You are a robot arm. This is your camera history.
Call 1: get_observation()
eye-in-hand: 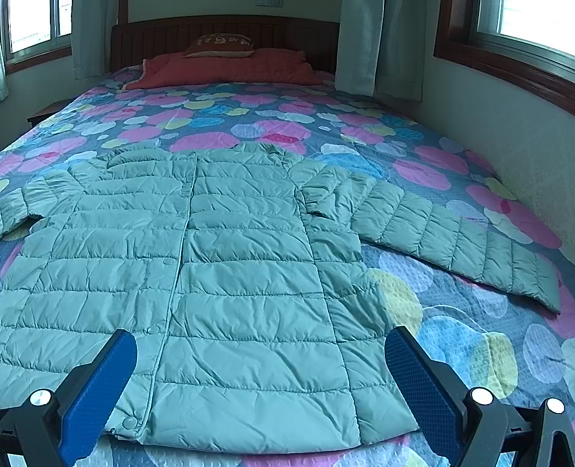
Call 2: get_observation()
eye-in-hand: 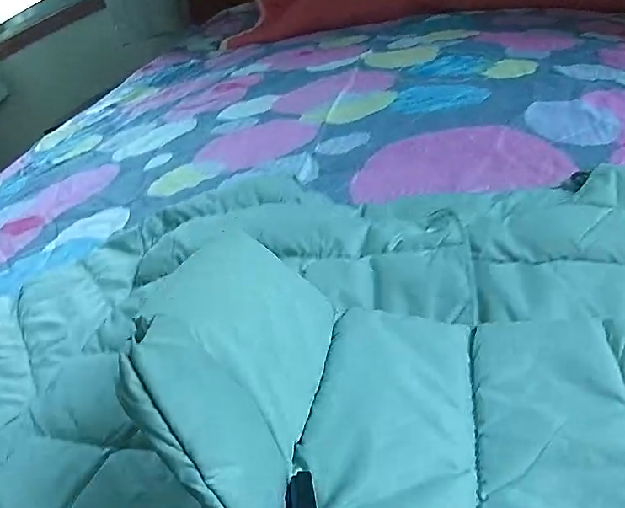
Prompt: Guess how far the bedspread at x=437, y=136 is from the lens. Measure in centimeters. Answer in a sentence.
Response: I'd estimate 39.1 cm.

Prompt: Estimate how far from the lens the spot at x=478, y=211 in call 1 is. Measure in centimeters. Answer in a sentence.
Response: Its depth is about 49.9 cm.

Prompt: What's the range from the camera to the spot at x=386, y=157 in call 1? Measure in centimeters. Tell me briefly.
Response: 65.5 cm.

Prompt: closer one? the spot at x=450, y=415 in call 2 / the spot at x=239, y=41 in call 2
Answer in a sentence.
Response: The spot at x=450, y=415 in call 2 is in front.

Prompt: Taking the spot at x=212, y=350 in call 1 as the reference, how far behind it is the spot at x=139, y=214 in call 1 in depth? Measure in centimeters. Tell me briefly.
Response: 14.1 cm behind.

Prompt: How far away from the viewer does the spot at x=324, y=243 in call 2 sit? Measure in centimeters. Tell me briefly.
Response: 24.0 cm, roughly.

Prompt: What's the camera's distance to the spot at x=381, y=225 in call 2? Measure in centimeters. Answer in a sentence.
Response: I'd say 24.8 cm.

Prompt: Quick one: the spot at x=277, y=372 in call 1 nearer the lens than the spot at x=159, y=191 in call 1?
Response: yes

